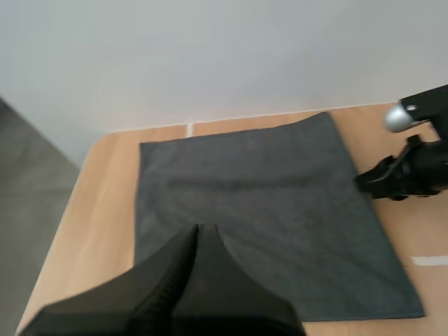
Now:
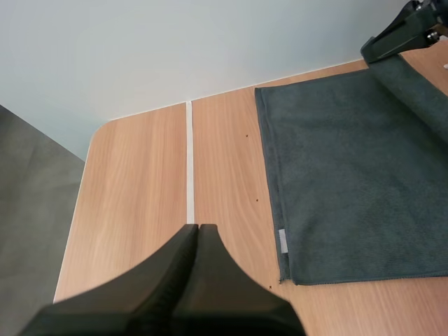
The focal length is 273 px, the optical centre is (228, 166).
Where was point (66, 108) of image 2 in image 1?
[70, 116]
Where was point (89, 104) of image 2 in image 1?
[94, 115]
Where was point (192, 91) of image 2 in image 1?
[195, 115]
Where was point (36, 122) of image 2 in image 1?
[38, 125]
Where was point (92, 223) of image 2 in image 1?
[78, 232]
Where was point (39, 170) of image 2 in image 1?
[28, 170]
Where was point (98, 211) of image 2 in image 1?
[86, 220]
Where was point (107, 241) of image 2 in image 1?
[91, 252]
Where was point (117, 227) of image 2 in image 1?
[103, 238]
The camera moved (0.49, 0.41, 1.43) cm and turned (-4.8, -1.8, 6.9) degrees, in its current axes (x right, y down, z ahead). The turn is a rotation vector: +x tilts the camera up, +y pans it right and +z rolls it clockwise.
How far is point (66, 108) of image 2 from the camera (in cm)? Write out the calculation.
Match in image 1: (70, 116)
Lens distortion: small
Corrected for the turn = (70, 116) rotated by (4.8, 1.8, -6.9) degrees = (73, 112)
Shift in x = 73 − 66 = 7 px, too small to triangulate
Depth ≈ 53.3 cm
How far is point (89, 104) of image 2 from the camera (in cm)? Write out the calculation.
Match in image 1: (94, 115)
Lens distortion: small
Corrected for the turn = (94, 115) rotated by (4.8, 1.8, -6.9) degrees = (96, 108)
Shift in x = 96 − 89 = 7 px, too small to triangulate
Depth ≈ 53.0 cm
